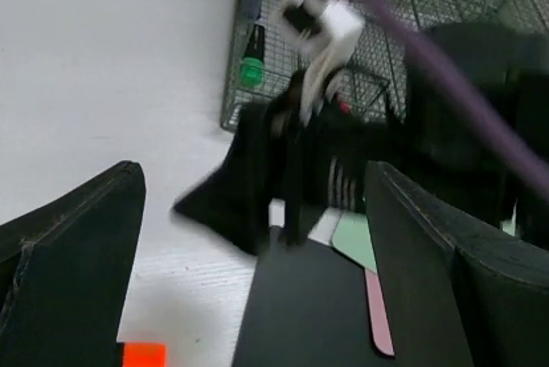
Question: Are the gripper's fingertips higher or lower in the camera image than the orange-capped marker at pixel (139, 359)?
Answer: Higher.

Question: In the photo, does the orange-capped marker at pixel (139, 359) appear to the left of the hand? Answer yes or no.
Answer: yes

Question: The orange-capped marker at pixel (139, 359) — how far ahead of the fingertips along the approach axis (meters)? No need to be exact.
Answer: Approx. 0.02 m.

